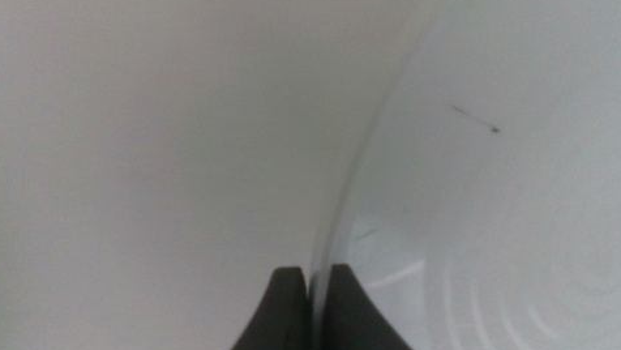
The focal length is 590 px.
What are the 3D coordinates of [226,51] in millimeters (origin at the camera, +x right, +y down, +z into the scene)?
(-25, -37, 174)

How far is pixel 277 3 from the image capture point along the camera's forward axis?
17.4cm

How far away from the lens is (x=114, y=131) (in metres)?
0.174

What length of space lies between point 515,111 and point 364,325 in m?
0.061

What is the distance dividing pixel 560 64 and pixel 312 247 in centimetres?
9.5

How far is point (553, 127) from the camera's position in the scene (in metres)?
0.129

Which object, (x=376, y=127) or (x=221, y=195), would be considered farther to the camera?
(x=221, y=195)

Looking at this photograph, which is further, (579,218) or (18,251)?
(18,251)

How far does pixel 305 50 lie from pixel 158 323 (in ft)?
0.317

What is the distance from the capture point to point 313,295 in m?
0.120

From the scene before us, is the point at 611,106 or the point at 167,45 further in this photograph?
the point at 167,45

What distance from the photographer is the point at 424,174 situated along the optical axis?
127 millimetres

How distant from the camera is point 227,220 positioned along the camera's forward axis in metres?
0.183

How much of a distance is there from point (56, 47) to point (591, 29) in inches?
5.46

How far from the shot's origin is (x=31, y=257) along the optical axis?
0.179 metres

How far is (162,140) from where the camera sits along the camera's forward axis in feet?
0.578

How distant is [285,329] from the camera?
91 millimetres

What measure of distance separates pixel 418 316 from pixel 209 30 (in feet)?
0.326

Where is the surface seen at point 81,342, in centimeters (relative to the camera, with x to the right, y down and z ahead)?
(-7.1, 5.2, 18.5)

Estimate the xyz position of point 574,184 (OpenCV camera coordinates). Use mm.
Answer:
(60, 2, 135)

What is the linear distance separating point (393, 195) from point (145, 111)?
0.277 ft
